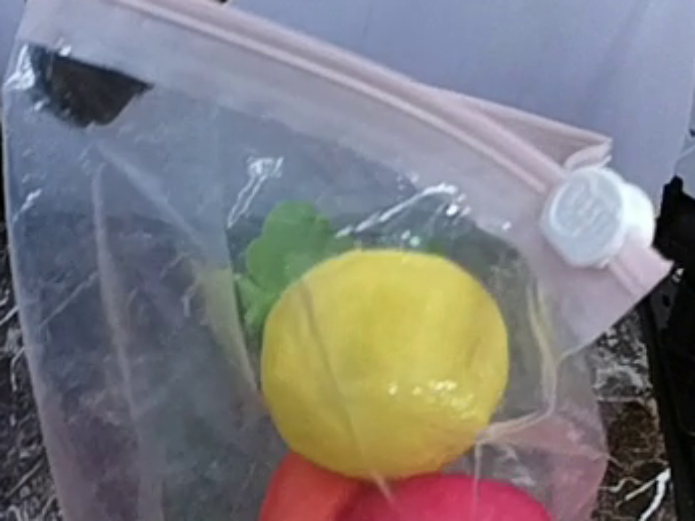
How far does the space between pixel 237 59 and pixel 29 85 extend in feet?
0.12

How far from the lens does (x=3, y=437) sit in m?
0.45

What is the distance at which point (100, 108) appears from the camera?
106mm

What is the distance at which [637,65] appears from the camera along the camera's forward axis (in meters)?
0.61

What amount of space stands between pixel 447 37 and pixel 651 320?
319 millimetres

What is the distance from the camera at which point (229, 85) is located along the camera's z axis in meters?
0.10

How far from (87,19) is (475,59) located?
584 mm

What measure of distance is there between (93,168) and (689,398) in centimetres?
45.7

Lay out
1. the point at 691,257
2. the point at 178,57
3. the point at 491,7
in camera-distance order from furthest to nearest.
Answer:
1. the point at 491,7
2. the point at 691,257
3. the point at 178,57

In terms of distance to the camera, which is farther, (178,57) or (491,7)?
(491,7)

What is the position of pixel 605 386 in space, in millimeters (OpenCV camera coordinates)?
(188, 92, 479)

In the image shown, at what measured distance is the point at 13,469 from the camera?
1.389ft

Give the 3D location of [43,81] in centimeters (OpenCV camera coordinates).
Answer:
(-5.0, -2.9, 10.3)

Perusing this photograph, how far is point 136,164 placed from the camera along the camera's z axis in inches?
4.46

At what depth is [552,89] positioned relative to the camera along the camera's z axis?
0.64m

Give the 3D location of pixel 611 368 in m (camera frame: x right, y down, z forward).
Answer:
(0.198, 0.081, 0.493)

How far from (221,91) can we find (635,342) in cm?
48.7

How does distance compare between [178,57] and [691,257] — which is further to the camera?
[691,257]

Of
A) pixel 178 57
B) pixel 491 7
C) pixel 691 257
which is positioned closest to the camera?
pixel 178 57

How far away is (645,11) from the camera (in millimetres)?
579

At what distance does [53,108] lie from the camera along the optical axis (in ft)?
0.35
